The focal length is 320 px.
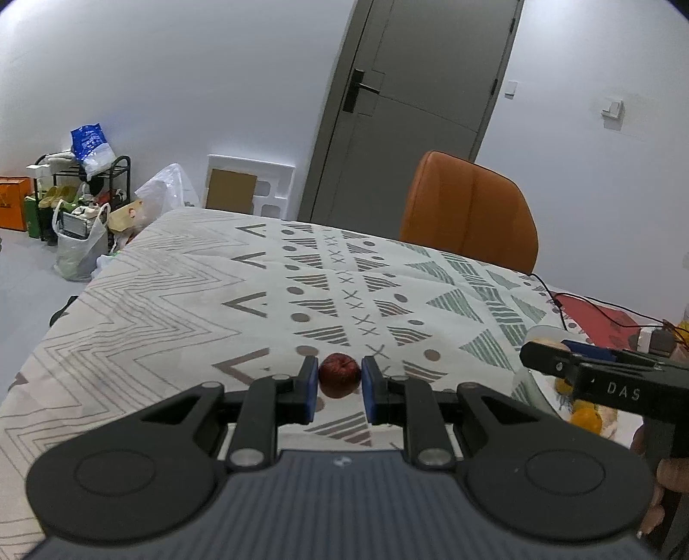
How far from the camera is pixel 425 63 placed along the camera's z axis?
4.259 ft

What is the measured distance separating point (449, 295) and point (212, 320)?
29.3 cm

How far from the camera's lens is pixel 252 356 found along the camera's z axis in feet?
0.78

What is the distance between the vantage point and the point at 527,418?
0.07 m

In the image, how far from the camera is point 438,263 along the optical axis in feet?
1.62

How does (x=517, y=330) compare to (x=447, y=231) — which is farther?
(x=447, y=231)

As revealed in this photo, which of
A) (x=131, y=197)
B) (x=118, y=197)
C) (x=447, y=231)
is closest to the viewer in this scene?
(x=447, y=231)

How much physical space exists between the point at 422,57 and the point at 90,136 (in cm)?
174.5

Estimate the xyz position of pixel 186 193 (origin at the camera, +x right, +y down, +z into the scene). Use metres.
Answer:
(-0.741, -0.450, 1.352)

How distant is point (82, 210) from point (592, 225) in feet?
6.95

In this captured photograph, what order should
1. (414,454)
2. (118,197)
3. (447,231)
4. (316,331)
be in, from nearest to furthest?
(414,454) < (316,331) < (447,231) < (118,197)

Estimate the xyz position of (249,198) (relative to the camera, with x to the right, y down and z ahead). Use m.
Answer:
(-0.467, -0.451, 1.539)

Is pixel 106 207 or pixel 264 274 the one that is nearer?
pixel 264 274

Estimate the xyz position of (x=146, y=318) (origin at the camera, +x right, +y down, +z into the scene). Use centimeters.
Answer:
(-16.6, 2.7, 23.5)

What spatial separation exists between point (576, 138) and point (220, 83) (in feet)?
5.27

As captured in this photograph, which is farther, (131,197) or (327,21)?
(131,197)

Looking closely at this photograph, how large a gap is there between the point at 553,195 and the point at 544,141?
0.885ft

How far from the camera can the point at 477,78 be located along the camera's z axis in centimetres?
135.3

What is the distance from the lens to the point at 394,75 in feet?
4.36

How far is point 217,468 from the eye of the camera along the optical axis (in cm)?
5.4

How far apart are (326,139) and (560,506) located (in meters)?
1.65

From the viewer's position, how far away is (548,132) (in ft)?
3.49

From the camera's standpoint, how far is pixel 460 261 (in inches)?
20.99
